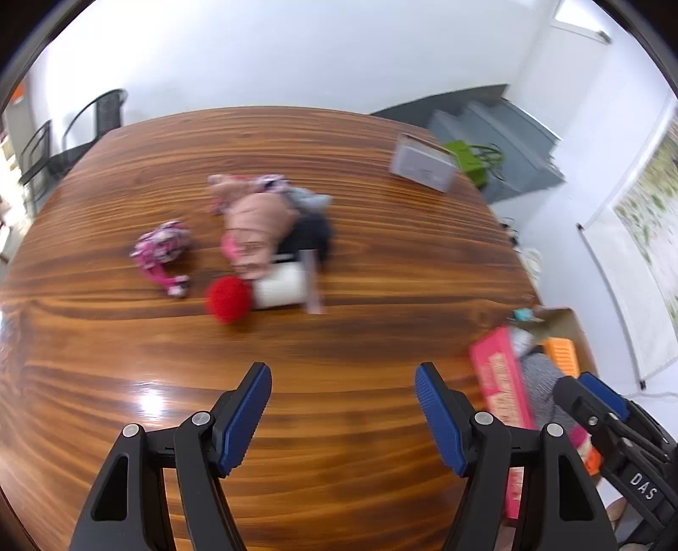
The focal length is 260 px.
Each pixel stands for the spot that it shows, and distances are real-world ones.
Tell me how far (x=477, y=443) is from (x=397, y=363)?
0.573 feet

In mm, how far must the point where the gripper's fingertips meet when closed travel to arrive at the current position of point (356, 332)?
119

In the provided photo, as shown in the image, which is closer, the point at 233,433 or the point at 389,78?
the point at 233,433

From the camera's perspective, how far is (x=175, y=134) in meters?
0.40

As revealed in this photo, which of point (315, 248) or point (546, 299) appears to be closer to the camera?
point (315, 248)

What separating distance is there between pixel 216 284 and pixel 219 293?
1.1 centimetres

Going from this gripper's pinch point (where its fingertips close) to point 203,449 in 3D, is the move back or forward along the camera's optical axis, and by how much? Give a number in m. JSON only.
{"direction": "back", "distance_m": 0.071}

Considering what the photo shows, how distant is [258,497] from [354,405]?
0.380ft

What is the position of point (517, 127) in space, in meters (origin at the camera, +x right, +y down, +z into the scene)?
(1.167, -1.141, 1.173)

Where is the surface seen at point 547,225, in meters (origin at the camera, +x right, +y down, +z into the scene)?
(1.093, -0.390, 1.041)

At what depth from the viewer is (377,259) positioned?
0.30 metres

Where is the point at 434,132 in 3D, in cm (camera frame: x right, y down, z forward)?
(64.2, -116.9, 148.6)

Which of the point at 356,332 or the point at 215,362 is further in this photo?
the point at 356,332

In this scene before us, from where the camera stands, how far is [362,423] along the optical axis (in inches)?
8.03

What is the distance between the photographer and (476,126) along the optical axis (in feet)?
4.28

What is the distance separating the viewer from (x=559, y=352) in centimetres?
21.8

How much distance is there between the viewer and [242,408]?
81 millimetres

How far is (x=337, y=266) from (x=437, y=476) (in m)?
0.24

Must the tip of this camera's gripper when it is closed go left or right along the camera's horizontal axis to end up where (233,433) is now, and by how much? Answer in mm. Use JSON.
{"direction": "left", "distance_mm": 35}

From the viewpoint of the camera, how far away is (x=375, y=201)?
14.39 inches

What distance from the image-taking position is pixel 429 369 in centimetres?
10.7

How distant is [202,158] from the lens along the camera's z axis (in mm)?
358

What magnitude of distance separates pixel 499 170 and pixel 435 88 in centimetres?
83.2

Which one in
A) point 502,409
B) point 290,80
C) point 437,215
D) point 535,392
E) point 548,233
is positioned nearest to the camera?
point 535,392

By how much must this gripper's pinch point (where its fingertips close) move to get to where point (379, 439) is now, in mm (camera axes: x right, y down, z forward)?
(31, 86, 68)

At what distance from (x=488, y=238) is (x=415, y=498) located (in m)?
0.39

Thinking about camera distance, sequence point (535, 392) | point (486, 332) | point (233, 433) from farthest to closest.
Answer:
1. point (486, 332)
2. point (535, 392)
3. point (233, 433)
